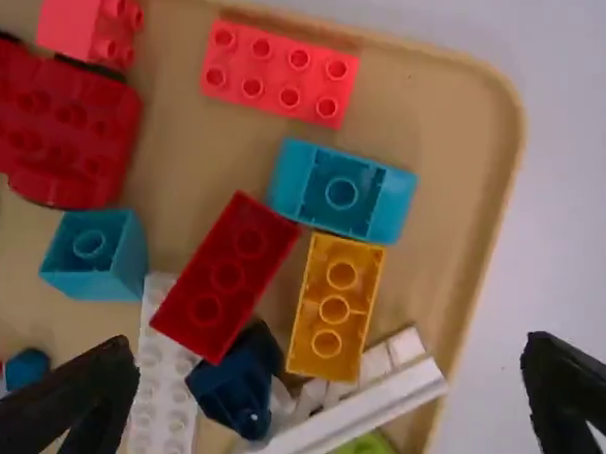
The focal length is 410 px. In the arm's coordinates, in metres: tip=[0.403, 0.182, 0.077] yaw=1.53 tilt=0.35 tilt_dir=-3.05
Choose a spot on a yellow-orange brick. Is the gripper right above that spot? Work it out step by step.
Yellow-orange brick: at (336, 307)
Going straight down, the gripper lands at: (338, 270)
Error right in the image: about -0.001 m
Error up in the image: about -0.018 m
Image right, in the arm's axes = (cos(yaw), sin(yaw)) = (cos(1.53), sin(1.53)) = (0.041, 0.999)
Image up, in the arm's axes = (-sin(yaw), cos(yaw)) = (-0.999, 0.041)
Move = error right * image right + error up * image up = -0.001 * (0.041, 0.999) + (-0.018) * (-0.999, 0.041) = (0.018, -0.002) m
Goal = tip + move = (0.403, 0.182) + (0.018, -0.002) = (0.421, 0.180) m
Length of the move = sqrt(0.018^2 + (-0.002)^2) = 0.018 m
Lined up (within 0.02 m)? 0.018 < 0.02, so yes
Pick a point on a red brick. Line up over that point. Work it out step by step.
Red brick: at (280, 73)
Going straight down, the gripper lands at: (338, 270)
Error right in the image: about -0.025 m
Error up in the image: about 0.084 m
Image right, in the arm's axes = (cos(yaw), sin(yaw)) = (cos(1.53), sin(1.53)) = (0.041, 0.999)
Image up, in the arm's axes = (-sin(yaw), cos(yaw)) = (-0.999, 0.041)
Move = error right * image right + error up * image up = -0.025 * (0.041, 0.999) + 0.084 * (-0.999, 0.041) = (-0.085, -0.022) m
Goal = tip + move = (0.403, 0.182) + (-0.085, -0.022) = (0.318, 0.160) m
Length of the move = sqrt((-0.085)^2 + (-0.022)^2) = 0.088 m
Already lined up (within 0.02 m)? 0.088 >= 0.02, so no
